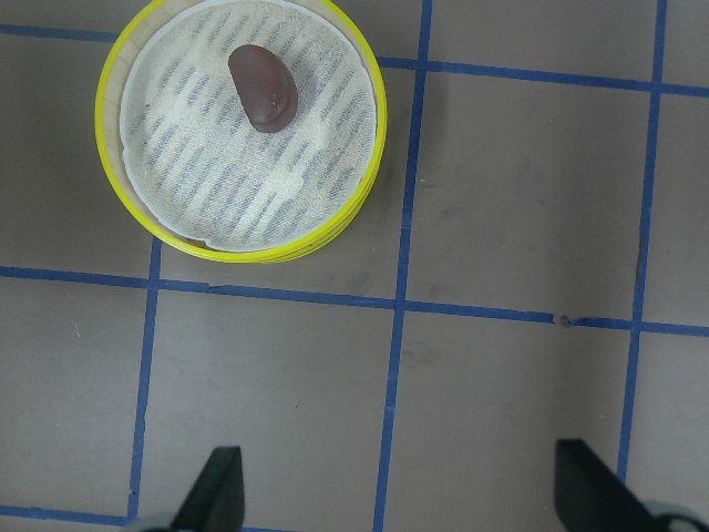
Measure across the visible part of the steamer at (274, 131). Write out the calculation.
True span ≈ 21.9 cm
Endpoints: (95, 131), (386, 131)
Span in the image = 386 - 95 = 291 px
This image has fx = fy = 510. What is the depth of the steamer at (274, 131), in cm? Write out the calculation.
Distance from the camera = focal length · true span / span in the image = 510 · 21.9 / 291 = 38.4 cm
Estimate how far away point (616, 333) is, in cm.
50.6
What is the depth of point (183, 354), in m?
0.503
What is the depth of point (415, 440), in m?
0.506
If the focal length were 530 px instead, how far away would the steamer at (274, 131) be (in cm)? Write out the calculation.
Distance from the camera = focal length · true span / span in the image = 530 · 21.9 / 291 = 39.9 cm
